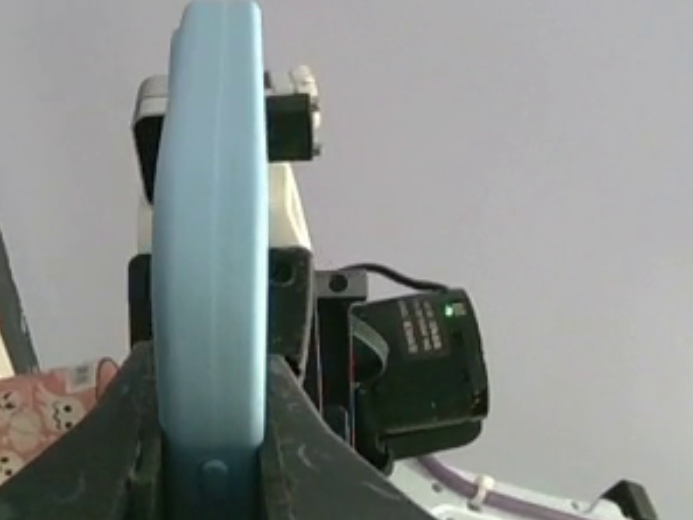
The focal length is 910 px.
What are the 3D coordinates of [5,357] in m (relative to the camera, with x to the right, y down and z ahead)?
(-0.265, 0.077, 0.683)

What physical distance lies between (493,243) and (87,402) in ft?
1.464

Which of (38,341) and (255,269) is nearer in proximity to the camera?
(255,269)

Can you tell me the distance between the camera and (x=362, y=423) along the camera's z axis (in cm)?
36.4

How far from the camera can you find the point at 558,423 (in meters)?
0.897

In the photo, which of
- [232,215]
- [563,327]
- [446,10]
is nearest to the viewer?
[232,215]

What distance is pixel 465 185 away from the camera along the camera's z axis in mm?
850

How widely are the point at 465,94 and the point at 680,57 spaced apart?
0.188 meters

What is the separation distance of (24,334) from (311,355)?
1.849 feet

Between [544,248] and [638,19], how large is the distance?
216 millimetres

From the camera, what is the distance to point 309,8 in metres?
0.817

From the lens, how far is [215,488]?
10.2cm

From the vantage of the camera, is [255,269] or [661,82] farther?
[661,82]

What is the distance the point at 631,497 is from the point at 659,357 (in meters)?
0.371

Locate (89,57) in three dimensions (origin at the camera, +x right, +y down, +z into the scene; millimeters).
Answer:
(-235, -186, 810)

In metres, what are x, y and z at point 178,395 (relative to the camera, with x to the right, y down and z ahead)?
(-0.018, 0.015, 0.097)

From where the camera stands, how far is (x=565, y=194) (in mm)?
856

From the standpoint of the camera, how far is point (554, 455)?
90.4cm

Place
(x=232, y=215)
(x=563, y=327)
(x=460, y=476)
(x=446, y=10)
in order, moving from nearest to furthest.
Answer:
(x=232, y=215)
(x=460, y=476)
(x=446, y=10)
(x=563, y=327)

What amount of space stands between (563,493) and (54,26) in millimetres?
650

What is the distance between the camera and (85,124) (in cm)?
81.9

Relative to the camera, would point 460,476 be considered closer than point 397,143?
Yes

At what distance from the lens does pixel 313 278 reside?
0.284 metres
